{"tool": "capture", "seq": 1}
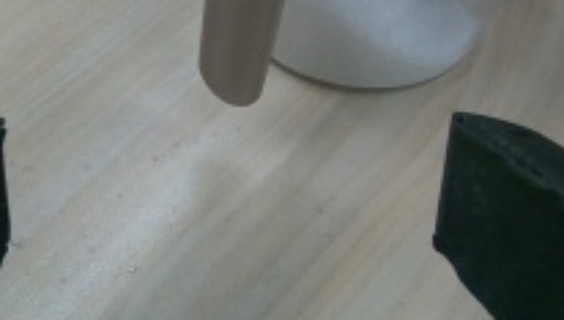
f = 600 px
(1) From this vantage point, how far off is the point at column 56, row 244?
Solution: 14.1cm
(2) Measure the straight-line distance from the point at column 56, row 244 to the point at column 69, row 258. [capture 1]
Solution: 0.5cm
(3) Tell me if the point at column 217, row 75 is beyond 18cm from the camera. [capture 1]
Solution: no
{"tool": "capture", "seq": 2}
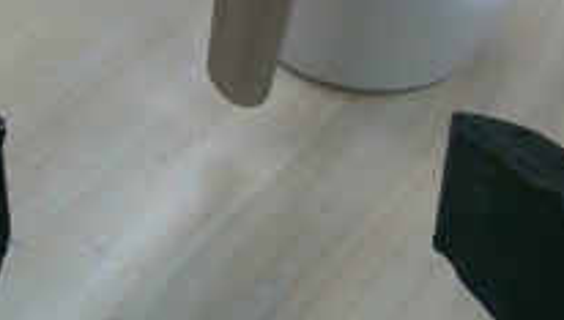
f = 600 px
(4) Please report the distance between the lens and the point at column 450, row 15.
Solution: 16.1cm
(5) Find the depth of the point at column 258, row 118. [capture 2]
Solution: 17.0cm
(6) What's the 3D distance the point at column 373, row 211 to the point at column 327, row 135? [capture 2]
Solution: 2.5cm
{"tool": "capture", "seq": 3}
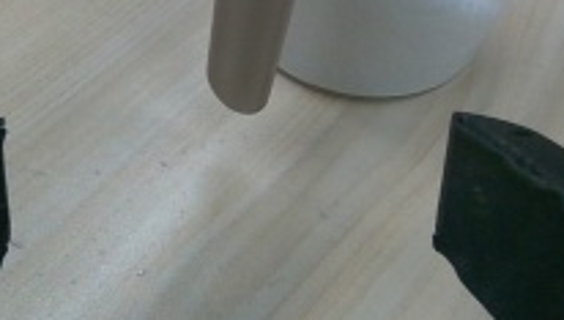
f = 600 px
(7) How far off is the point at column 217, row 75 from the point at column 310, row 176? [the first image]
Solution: 4.2cm
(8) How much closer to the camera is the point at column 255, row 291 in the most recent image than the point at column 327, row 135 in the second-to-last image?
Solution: 2.3cm
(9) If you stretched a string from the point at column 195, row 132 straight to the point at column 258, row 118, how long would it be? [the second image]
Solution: 1.9cm
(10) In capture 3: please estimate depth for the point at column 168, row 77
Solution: 17.8cm
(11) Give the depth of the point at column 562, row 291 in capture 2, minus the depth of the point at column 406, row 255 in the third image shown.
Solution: -8.2cm
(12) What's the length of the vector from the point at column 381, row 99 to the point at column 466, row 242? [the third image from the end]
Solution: 9.0cm
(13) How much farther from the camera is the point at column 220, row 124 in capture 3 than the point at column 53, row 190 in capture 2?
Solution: 2.3cm
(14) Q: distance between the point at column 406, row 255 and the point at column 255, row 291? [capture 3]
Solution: 4.0cm
